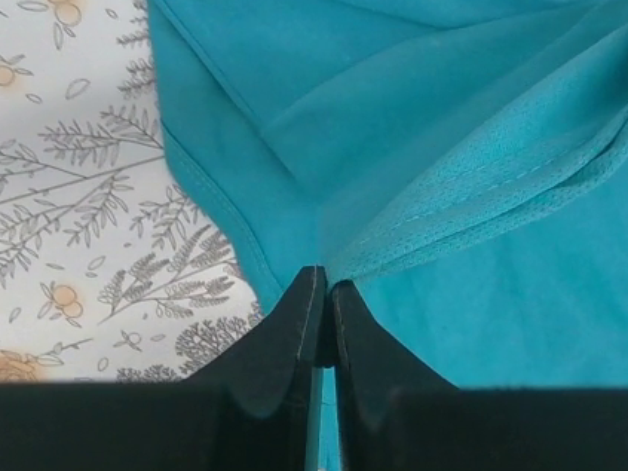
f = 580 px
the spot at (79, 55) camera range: 24 cm
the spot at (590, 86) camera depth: 15 cm
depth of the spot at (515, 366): 29 cm
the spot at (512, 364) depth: 29 cm
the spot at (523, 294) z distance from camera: 28 cm
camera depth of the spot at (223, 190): 25 cm
